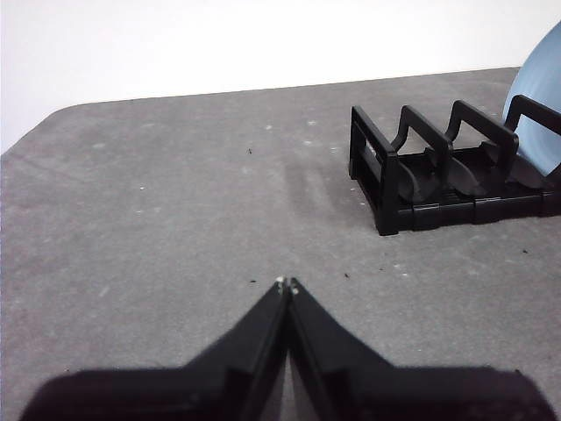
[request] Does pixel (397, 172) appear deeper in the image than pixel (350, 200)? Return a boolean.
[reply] false
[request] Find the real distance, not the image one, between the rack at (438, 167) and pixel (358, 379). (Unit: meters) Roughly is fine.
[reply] approx 0.31 meters
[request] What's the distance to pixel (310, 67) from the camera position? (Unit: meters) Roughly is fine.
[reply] That's 0.74 meters.
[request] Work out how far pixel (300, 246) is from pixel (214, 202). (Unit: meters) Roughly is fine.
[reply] Best guess: 0.12 meters.
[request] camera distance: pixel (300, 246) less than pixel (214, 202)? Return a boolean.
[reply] true
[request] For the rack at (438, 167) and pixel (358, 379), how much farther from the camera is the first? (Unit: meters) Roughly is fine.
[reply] Depth difference is 0.28 meters.
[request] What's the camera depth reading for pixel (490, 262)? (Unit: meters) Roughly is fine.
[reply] Estimated at 0.31 meters.
